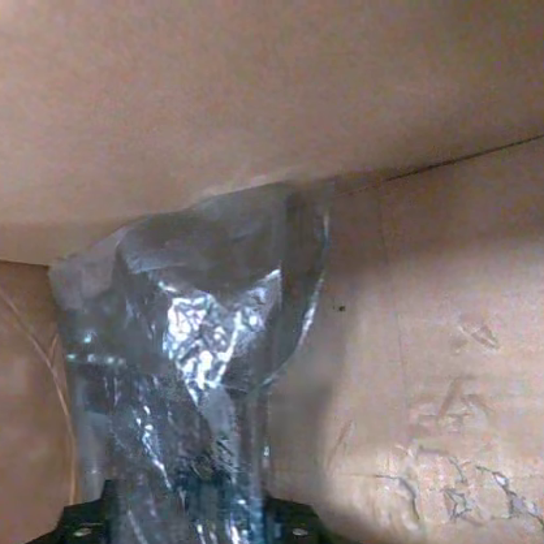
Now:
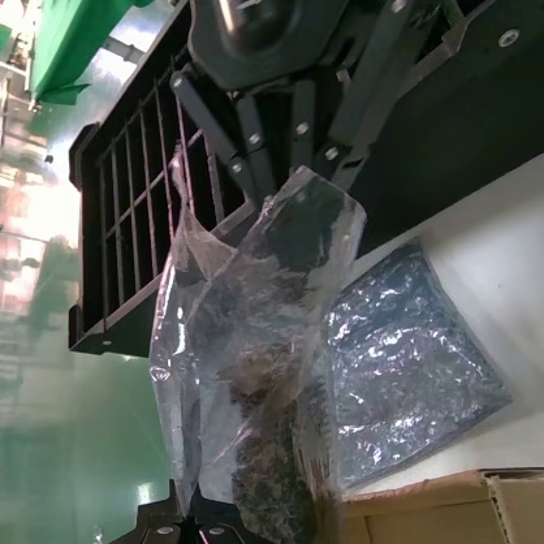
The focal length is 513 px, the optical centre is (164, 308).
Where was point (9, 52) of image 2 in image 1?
out of view
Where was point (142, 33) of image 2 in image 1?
out of view
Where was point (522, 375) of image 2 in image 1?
out of view
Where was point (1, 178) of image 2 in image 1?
out of view
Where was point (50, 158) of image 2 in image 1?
out of view
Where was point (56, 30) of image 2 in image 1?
out of view
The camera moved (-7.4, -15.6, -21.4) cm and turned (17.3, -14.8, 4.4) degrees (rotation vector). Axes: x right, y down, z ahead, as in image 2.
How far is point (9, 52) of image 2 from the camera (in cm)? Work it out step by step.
In image 1: out of view, so can't triangulate
Depth by eye ≈ 535.5 cm
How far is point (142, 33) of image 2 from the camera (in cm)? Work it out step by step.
In image 1: out of view, so can't triangulate
Depth by eye ≈ 219.5 cm
